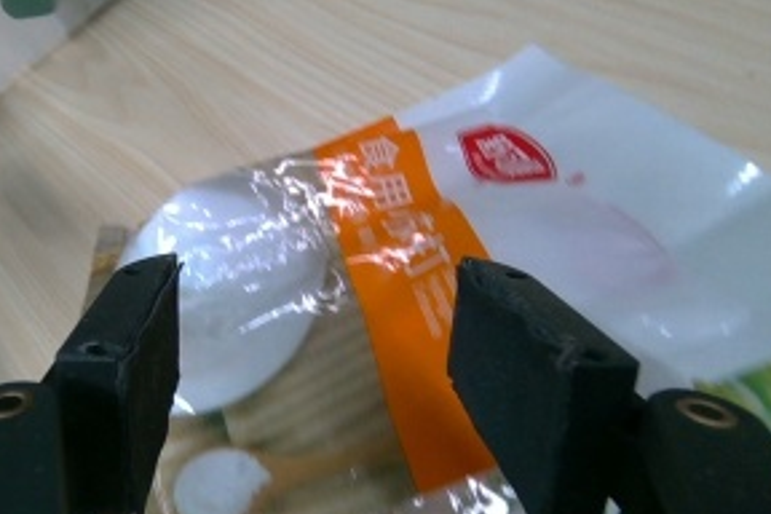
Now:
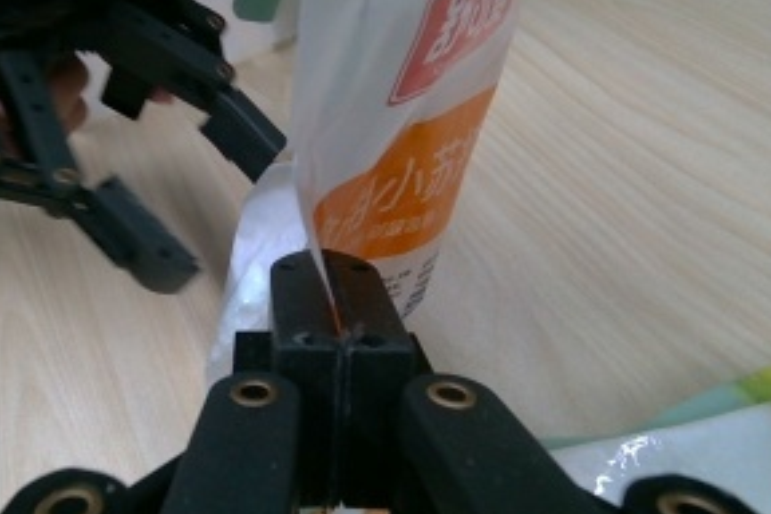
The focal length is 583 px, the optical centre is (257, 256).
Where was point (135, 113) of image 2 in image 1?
moved
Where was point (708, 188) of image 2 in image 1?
[483, 56]
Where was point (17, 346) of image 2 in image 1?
out of view
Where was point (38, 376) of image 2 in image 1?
out of view
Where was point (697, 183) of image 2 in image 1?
[473, 54]
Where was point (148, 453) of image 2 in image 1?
hidden
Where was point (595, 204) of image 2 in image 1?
[388, 102]
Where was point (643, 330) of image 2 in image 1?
hidden
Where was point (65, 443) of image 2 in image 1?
out of view
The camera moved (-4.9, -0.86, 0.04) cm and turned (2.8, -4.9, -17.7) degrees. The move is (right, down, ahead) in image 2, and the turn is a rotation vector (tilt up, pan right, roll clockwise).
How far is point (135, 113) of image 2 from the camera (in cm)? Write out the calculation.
In image 1: it moved, so can't triangulate
Depth: about 22.8 cm
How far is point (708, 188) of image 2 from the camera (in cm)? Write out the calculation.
In image 1: (483, 56)
Lens distortion: small
Without the rotation = (483, 56) rotated by (-2.8, 4.9, 17.7) degrees = (587, 167)
Parallax in x = 587 - 708 = -121 px
Pixels from centre = 587 - 257 = 330 px
Depth = (focal length * move right - pixels from centre * move ahead) / parallax = (583 * (-4.9) - 330 * 0.04) / (-121) = (-2856.7 - 13.2) / (-121) = -2869.9 / (-121) = 23.7 cm
